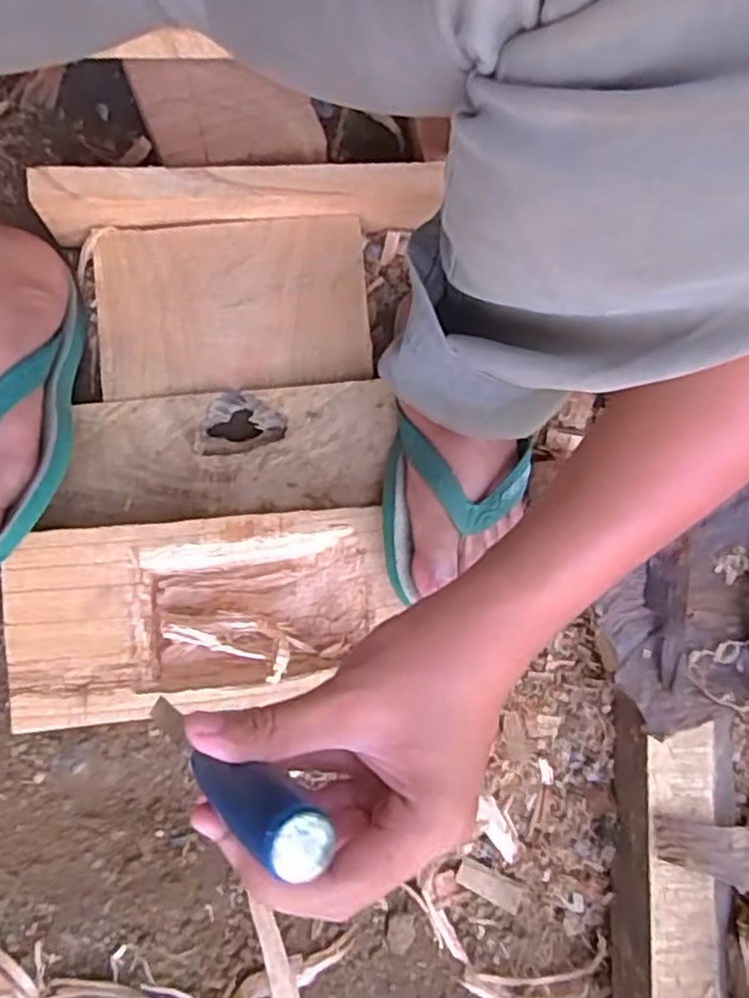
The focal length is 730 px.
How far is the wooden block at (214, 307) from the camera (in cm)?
52.7
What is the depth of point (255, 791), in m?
0.286
